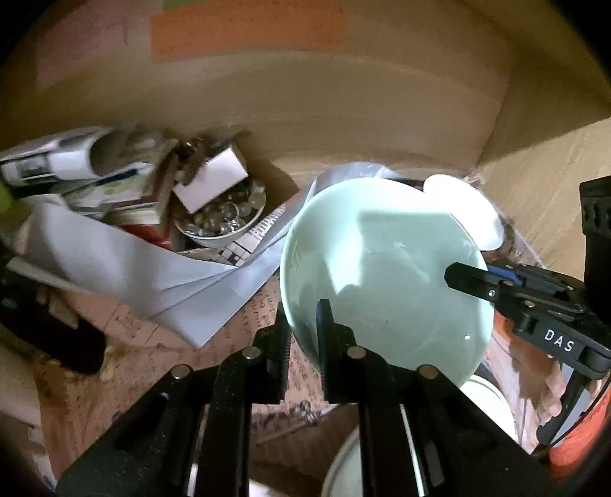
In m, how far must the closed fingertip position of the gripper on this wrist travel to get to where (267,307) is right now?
0.099

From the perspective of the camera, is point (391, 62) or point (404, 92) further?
point (404, 92)

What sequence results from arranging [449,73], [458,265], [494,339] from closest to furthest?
[458,265] → [494,339] → [449,73]

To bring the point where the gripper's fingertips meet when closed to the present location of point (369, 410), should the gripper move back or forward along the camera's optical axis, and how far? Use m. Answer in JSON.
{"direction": "back", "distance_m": 0.081}

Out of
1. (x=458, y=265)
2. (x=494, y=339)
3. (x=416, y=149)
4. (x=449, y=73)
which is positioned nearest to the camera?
(x=458, y=265)

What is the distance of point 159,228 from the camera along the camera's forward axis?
0.640 ft

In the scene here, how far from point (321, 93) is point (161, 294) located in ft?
0.917

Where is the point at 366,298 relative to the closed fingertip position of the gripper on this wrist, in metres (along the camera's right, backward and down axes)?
(0.045, -0.032, 0.003)

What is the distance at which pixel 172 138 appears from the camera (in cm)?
21.4

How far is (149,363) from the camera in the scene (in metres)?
0.162

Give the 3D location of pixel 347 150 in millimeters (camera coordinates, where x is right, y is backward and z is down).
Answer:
(59, -302, -132)

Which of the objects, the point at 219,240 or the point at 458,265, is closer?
the point at 458,265

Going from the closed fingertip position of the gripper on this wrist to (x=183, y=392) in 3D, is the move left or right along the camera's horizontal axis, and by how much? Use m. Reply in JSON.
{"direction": "left", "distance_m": 0.038}

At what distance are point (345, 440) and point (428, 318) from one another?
0.395ft

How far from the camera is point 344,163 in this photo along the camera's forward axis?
1.036 feet

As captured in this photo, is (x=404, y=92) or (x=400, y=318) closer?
(x=400, y=318)

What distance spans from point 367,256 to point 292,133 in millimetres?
183

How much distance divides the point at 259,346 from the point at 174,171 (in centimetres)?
19.7

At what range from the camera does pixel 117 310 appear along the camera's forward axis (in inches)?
5.81

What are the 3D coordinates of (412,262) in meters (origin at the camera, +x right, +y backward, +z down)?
(0.087, -0.175, 0.013)

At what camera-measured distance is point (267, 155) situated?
0.923 feet

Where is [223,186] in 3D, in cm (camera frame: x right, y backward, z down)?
(-8.0, -21.5, -5.8)

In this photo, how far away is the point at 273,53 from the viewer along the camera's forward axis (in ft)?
0.598

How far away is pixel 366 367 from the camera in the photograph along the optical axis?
0.068 m

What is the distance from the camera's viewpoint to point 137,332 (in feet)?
0.528

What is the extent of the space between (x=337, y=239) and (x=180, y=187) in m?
0.156

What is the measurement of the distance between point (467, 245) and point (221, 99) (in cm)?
27.6
